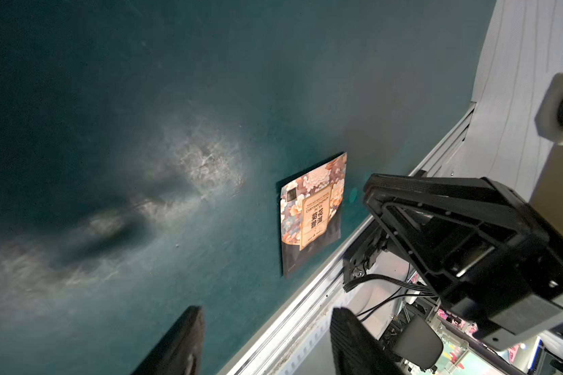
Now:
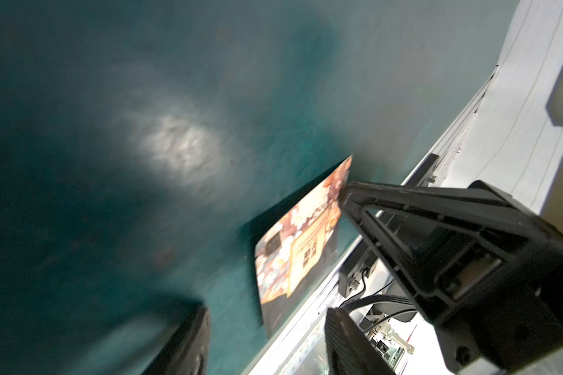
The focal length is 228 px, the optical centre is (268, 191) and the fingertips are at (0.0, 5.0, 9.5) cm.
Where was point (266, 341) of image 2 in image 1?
[286, 294]
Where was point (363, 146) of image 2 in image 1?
[353, 149]
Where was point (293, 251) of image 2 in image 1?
[304, 207]
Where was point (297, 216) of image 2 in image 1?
[307, 182]
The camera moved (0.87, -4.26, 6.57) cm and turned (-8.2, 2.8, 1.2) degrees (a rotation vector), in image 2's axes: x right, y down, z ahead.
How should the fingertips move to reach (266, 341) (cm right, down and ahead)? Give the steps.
Same point in image 1: (286, 294)
Lens distortion: small
Without the rotation = (286, 294) rotated by (8.2, -2.8, -1.2) degrees = (276, 256)
Disparity in y = 256 − 341 = -85 px
Pixels from centre = 256 − 191 = 65 px
Depth = (focal length × move down − pixels from centre × move ahead) ÷ disparity = (228 × (-4.26) − 65 × 6.57) ÷ (-85) = (-971.28 − 427.05) ÷ (-85) = -1398.33 ÷ (-85) = 16.5 cm
Right of the camera ≈ -0.1 cm
Down from the camera ≈ 10.2 cm
Offset = (right, down, depth) − fingertips = (-0.1, 10.2, 16.5) − (0.0, 5.0, 9.5) = (-0.1, 5.2, 7.0) cm
Between the fingers? no
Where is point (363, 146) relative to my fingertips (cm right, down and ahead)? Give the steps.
Same point in image 1: (353, 149)
Lens distortion: small
Without the rotation = (353, 149) rotated by (8.2, -2.8, -1.2) degrees = (342, 113)
Disparity in y = 113 − 146 = -33 px
Pixels from centre = 113 − 191 = -78 px
Depth = (focal length × move down − pixels from centre × move ahead) ÷ disparity = (228 × (-4.26) − (-78) × 6.57) ÷ (-33) = (-971.28 − (-512.46)) ÷ (-33) = -458.82 ÷ (-33) = 13.9 cm
Right of the camera = (x − centre x) × depth ÷ focal length = (363 − 268) × 13.9 ÷ 228 = 5.8 cm
Down from the camera = (y − centre y) × depth ÷ focal length = (146 − 191) × 13.9 ÷ 228 = -2.7 cm
Offset = (right, down, depth) − fingertips = (5.8, -2.7, 13.9) − (0.0, 5.0, 9.5) = (5.8, -7.7, 4.4) cm
Between the fingers? no
